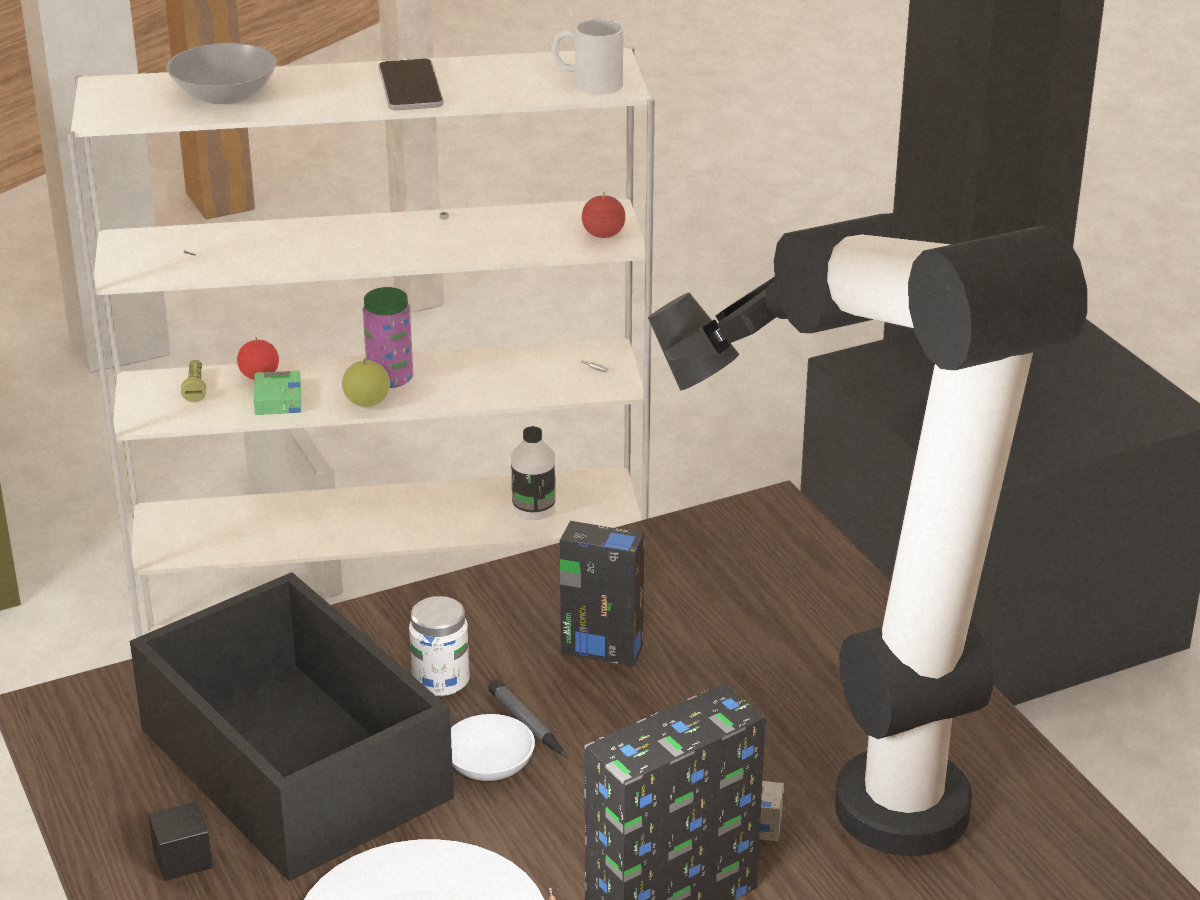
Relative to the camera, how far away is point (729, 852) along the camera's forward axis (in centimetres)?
219.5

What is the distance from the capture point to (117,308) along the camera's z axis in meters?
4.48

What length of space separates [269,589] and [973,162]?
1.45m

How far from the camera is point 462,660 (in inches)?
97.85

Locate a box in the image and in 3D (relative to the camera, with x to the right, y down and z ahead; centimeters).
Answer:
(676, 803), at (7.1, 32.8, 211.1)

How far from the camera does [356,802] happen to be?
226.9 cm

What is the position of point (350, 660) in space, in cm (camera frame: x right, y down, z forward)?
(-26.6, 22.4, 242.0)

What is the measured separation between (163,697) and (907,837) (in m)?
0.78

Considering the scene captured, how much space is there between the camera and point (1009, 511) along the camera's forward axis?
3.41 metres

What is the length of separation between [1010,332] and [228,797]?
94.6 centimetres

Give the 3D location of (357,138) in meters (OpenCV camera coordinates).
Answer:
(-0.582, -0.748, 5.458)

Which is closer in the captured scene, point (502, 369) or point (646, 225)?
point (646, 225)

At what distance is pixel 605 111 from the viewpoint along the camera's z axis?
5.59 metres

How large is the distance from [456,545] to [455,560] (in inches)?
16.08

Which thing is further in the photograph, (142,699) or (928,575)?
(142,699)

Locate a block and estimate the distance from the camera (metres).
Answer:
(180, 841), 2.238 metres

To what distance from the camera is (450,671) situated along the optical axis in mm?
2480

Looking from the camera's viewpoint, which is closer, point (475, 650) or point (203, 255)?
point (475, 650)

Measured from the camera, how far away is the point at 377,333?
3.45m
